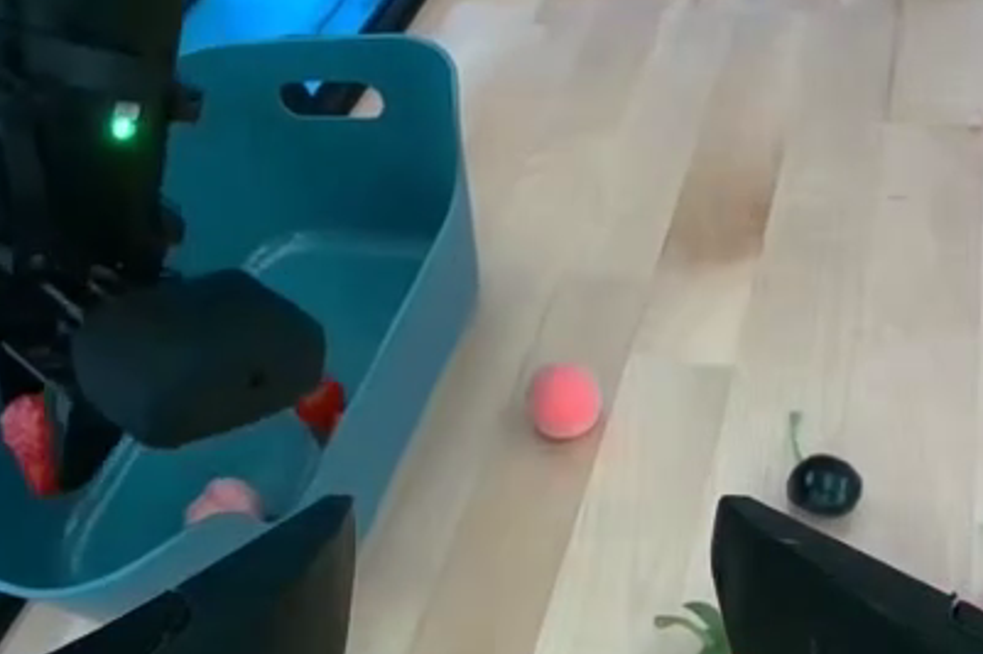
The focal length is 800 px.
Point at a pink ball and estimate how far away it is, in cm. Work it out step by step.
Location: (562, 395)
Edges: (565, 366), (565, 439)
Span in the image = 439 - 366 = 73 px
Physical span ≈ 3.2 cm
Depth = focal length * physical span / span in the image = 800 * 3.2 / 73 = 35.1 cm
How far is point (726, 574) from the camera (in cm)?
9.9
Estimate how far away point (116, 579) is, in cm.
21.9
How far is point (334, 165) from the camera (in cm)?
43.0
